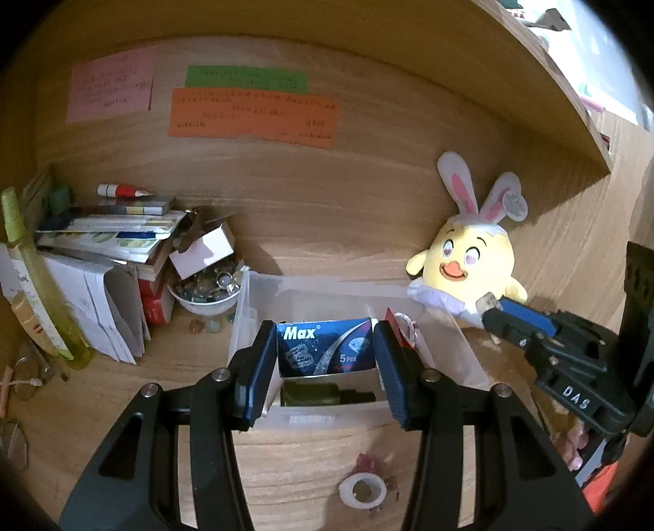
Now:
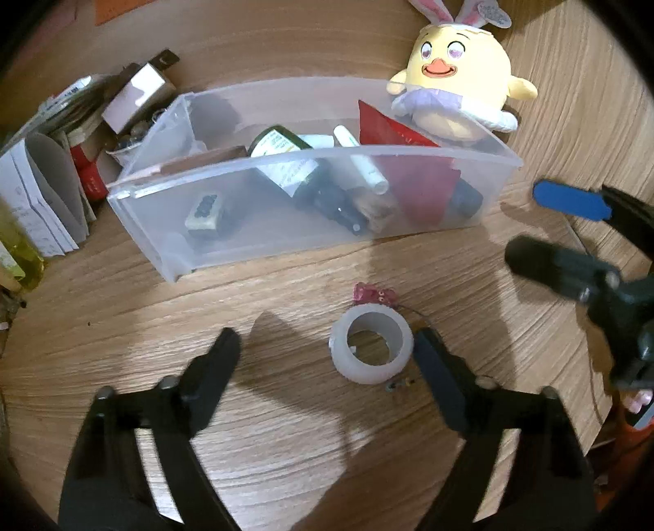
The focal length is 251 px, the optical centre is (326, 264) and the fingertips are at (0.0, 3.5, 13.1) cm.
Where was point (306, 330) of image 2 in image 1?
[325, 478]
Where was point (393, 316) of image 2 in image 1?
[378, 481]
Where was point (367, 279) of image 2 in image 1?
[365, 452]
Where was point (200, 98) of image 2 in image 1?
[261, 281]
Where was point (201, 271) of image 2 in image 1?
[258, 430]
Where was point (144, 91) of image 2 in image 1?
[213, 253]
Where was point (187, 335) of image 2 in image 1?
[248, 470]
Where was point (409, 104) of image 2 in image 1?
[422, 300]
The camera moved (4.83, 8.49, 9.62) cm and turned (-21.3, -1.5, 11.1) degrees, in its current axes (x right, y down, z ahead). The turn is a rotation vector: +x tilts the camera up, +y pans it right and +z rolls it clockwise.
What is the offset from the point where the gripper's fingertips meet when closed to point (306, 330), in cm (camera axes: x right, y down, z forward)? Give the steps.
Match in image 1: (325, 478)
Lens distortion: too large to triangulate
Depth ≈ 13.6 cm
Right of the camera = (x - centre x) × depth / focal length = (306 - 326) × 13.6 / 251 = -1.1 cm
Down from the camera = (y - centre y) × depth / focal length = (330 - 264) × 13.6 / 251 = 3.6 cm
Offset = (right, down, depth) - fingertips = (-1.1, 3.6, 13.6) - (0.0, 3.5, 13.1) = (-1.1, 0.1, 0.5) cm
Between the fingers? yes
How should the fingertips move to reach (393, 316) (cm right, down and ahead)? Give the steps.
Match in image 1: (378, 481)
Lens distortion: too large to triangulate
Depth ≈ 11.5 cm
Right of the camera ≈ 3.2 cm
Down from the camera ≈ 2.5 cm
Offset = (right, down, depth) - fingertips = (3.2, 2.5, 11.5) - (0.0, 3.5, 13.1) = (3.2, -1.0, -1.6) cm
Between the fingers? maybe
